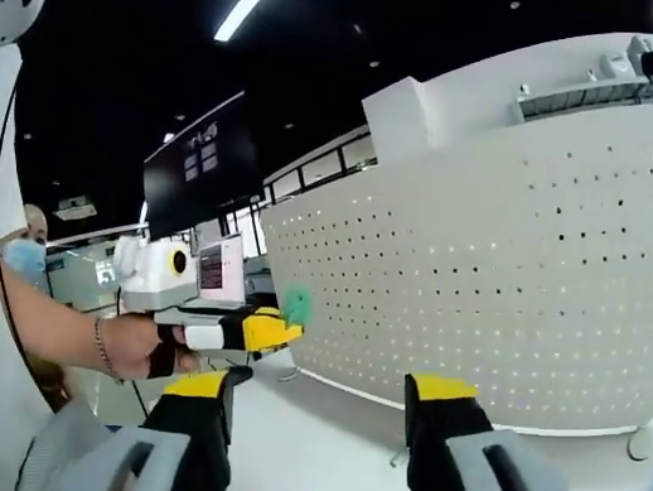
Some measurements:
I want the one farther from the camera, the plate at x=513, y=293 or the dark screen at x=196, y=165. the dark screen
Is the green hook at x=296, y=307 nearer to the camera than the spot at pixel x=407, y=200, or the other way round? the green hook at x=296, y=307
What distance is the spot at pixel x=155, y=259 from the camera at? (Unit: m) 0.208 m
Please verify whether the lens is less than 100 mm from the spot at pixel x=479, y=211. no
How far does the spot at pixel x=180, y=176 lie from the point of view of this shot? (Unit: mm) 808 mm
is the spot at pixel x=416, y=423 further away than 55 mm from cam yes
